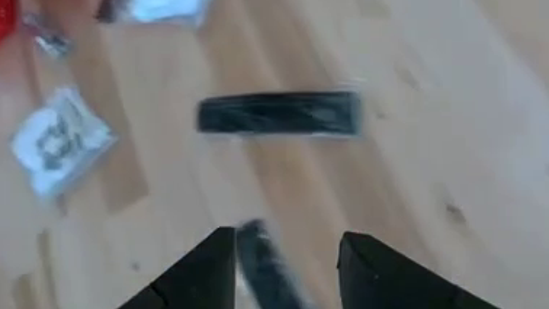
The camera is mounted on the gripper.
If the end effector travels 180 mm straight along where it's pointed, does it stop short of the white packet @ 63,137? Yes.
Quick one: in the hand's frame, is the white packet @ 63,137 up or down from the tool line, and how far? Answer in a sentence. Move 67 mm down.
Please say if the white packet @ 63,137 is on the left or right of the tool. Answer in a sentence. For the white packet @ 63,137, it's left.
